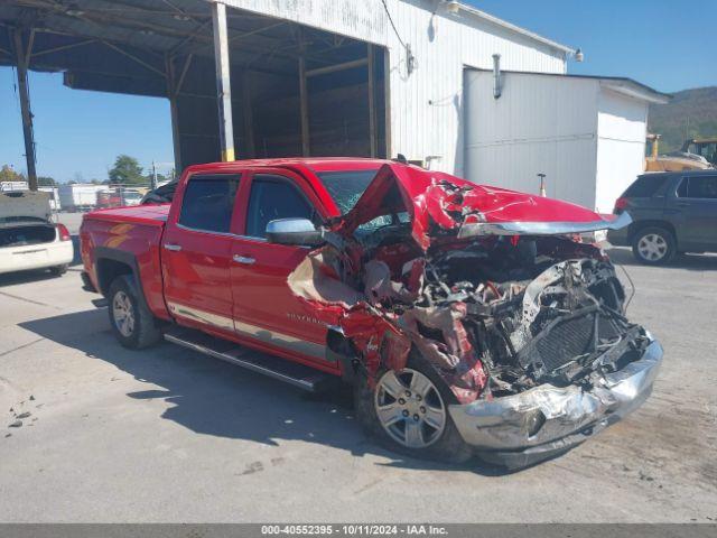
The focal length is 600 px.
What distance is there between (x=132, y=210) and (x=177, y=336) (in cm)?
205

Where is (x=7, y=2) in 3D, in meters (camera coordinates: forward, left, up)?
(14.01, 8.17, 6.19)

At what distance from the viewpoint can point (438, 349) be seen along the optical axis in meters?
3.44

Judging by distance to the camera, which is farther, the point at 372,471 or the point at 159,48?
the point at 159,48

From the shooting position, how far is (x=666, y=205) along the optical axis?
10.8 m

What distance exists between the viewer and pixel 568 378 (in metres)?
3.67

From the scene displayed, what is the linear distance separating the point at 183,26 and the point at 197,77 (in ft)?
17.4

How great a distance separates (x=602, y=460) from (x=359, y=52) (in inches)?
764

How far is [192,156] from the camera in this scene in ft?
77.4

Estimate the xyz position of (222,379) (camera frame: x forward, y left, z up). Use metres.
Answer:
(5.53, 1.25, -1.01)

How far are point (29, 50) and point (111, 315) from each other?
14.0 m

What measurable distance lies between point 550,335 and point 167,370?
12.2ft

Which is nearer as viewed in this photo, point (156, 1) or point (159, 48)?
point (156, 1)

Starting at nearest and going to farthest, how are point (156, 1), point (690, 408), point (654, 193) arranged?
point (690, 408)
point (654, 193)
point (156, 1)

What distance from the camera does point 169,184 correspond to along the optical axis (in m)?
16.3

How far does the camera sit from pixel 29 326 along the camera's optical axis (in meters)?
7.92

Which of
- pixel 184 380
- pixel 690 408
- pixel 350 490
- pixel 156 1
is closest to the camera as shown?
pixel 350 490

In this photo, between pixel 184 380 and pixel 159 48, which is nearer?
pixel 184 380

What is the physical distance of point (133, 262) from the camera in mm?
6160

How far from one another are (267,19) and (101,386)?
45.8 ft

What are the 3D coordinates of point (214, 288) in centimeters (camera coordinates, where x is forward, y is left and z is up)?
(517, 124, -17)

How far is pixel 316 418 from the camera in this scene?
4.53 meters

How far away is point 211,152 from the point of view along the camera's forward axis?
80.5 feet
